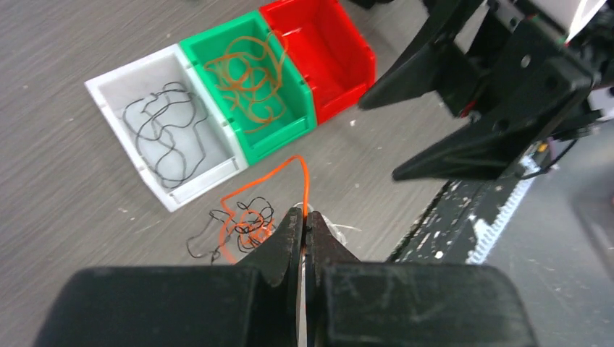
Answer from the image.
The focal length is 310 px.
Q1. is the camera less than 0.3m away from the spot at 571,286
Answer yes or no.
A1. No

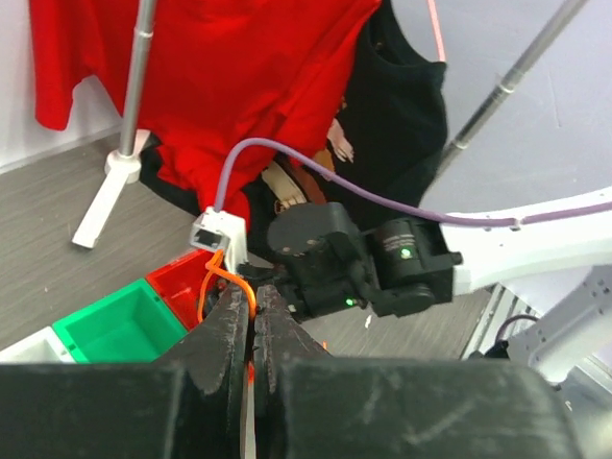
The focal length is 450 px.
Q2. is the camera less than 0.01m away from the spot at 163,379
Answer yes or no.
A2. No

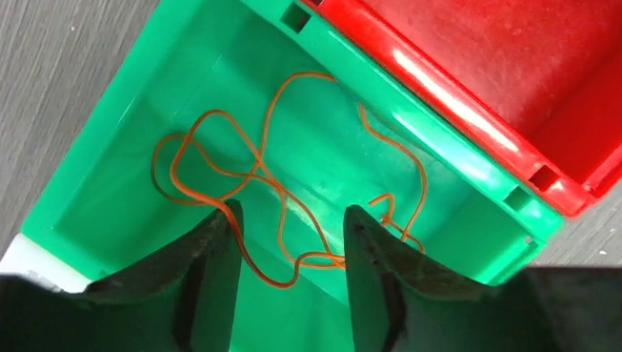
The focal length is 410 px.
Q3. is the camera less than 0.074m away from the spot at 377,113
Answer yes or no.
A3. No

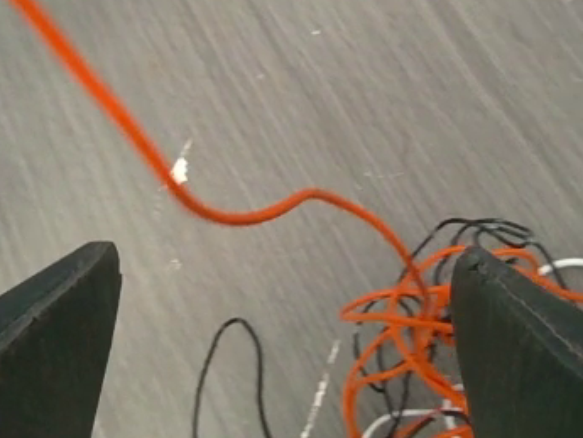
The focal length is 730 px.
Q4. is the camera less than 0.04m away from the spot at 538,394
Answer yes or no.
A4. No

